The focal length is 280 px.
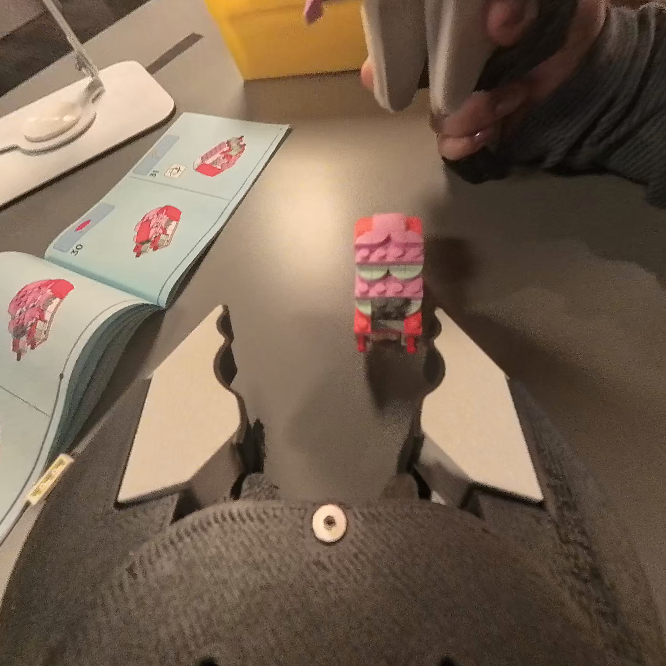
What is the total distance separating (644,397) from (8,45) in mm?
4184

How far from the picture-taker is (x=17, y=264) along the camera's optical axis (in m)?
0.190

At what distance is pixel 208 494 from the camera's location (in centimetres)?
6.3

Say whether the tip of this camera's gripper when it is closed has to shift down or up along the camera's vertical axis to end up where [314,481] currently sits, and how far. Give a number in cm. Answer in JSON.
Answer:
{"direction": "down", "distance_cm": 8.9}

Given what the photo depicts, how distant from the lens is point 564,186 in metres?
0.193

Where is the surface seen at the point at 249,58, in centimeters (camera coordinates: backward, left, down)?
(-27.7, 8.3, -27.2)

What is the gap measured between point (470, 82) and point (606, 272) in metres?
0.130

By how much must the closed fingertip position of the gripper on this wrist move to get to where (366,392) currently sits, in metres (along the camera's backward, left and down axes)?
(-0.001, -0.018, 0.048)

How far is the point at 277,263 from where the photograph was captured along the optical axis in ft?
0.644

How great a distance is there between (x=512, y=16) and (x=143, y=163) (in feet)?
0.958

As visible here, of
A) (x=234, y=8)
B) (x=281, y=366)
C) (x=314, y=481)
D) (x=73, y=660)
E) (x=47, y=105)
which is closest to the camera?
(x=73, y=660)

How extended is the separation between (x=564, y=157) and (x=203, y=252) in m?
0.260

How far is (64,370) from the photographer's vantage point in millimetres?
151

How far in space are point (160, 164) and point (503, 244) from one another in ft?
0.968

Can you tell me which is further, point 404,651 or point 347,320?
point 347,320

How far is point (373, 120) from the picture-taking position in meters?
0.246

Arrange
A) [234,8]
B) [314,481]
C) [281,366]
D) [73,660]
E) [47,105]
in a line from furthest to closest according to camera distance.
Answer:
[47,105]
[234,8]
[281,366]
[314,481]
[73,660]

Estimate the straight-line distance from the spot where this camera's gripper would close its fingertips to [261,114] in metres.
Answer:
0.239

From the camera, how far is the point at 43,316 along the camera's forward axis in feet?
0.534

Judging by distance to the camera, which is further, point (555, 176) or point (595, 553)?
point (555, 176)

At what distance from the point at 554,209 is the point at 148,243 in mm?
290

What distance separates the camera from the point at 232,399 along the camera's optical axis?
0.079m

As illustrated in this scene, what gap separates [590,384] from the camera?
14.1 centimetres

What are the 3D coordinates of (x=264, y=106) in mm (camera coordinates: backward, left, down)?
(-275, 68, -223)

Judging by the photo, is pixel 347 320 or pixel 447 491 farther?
pixel 347 320

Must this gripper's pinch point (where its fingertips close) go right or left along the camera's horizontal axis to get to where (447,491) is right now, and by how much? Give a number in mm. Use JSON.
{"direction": "right", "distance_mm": 27}

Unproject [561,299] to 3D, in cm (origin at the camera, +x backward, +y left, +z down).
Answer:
(-16.1, -13.2, -1.9)
